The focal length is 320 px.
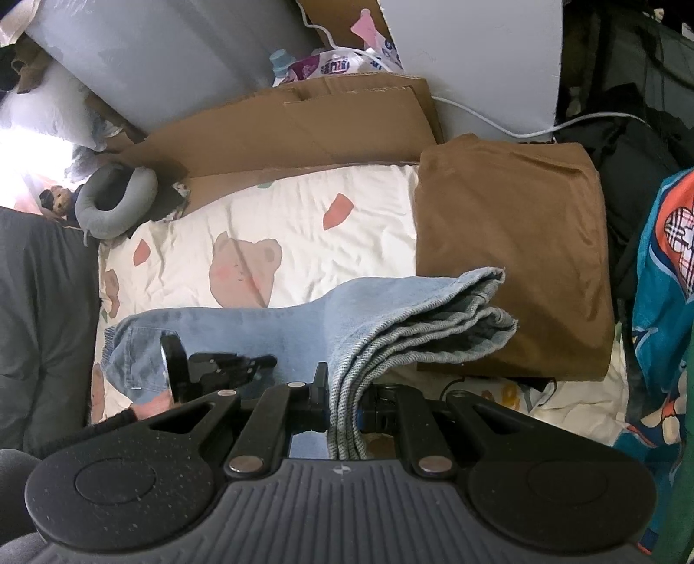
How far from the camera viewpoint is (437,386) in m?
0.421

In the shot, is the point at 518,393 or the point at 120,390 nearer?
the point at 518,393

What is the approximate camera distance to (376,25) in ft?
1.600

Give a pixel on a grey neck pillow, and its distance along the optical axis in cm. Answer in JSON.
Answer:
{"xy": [112, 204], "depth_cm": 77.8}

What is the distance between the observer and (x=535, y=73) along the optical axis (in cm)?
32.2

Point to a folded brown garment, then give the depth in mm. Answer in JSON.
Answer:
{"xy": [512, 260], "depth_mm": 357}

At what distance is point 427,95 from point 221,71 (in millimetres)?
419

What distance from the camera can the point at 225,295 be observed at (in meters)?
0.655

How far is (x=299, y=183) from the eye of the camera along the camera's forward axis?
0.672 m

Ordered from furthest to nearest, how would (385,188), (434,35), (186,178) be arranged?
1. (186,178)
2. (385,188)
3. (434,35)

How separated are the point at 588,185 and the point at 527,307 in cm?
19.7

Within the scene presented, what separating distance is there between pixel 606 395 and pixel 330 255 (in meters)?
0.525

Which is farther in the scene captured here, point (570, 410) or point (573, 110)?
point (573, 110)

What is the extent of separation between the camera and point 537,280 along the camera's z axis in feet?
1.142

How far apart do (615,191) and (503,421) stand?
475 mm

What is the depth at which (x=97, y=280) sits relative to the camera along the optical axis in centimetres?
80.4

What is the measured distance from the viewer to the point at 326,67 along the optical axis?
0.470 m

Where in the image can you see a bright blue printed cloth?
[663, 304]

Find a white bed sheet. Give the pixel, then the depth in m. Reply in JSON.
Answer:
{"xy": [347, 243], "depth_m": 0.581}

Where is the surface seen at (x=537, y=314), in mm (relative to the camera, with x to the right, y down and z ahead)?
(231, 22, 347)

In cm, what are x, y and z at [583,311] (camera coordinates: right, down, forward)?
(29.6, 1.9, 32.7)
